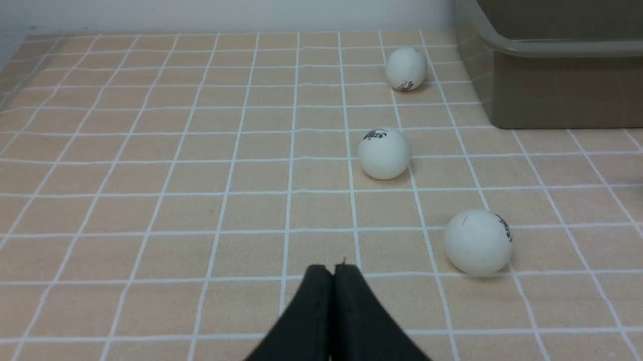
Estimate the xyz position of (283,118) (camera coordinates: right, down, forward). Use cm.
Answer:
(-3.7, -6.2, 41.3)

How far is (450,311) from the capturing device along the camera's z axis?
0.866 ft

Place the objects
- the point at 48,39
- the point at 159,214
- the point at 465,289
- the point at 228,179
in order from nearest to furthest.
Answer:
the point at 465,289 < the point at 159,214 < the point at 228,179 < the point at 48,39

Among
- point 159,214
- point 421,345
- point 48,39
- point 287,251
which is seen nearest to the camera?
point 421,345

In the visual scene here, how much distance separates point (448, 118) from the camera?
0.41 meters

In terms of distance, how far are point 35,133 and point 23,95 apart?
2.98 inches

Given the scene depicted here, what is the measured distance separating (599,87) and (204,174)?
0.31m

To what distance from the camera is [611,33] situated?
0.51 m

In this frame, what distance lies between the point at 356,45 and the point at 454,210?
27.1 cm

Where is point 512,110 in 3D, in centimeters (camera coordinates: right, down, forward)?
(15.6, -6.3, 37.5)

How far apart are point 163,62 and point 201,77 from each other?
58 mm

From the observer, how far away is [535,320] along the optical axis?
0.850ft

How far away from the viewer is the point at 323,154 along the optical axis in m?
0.37

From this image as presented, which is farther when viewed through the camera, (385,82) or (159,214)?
(385,82)

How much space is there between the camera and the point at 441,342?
0.820ft

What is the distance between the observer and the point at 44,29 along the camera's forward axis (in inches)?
21.68

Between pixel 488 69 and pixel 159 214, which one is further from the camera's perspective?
pixel 488 69

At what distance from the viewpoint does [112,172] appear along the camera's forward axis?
1.175ft

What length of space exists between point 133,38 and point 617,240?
0.53 m

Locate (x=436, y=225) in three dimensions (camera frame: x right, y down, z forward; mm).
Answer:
(78, 27, 314)

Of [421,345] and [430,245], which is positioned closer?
[421,345]

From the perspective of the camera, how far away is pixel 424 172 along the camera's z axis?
35.6 cm

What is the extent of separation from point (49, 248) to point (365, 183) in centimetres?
22.3
